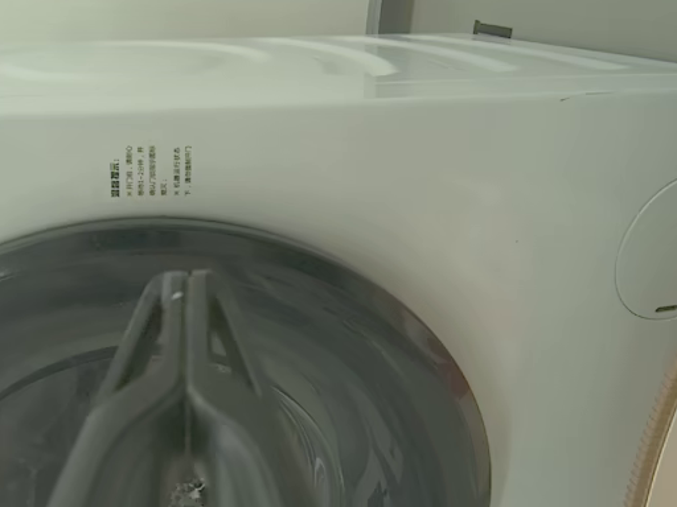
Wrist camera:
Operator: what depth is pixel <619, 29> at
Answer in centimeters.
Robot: about 69.4 cm
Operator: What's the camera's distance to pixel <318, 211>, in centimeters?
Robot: about 41.8 cm
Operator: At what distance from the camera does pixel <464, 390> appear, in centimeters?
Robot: about 48.5 cm
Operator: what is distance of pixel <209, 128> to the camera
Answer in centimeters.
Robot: about 37.9 cm
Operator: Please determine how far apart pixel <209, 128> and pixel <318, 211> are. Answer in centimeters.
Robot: about 8.7 cm
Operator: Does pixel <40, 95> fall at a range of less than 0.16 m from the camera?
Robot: no
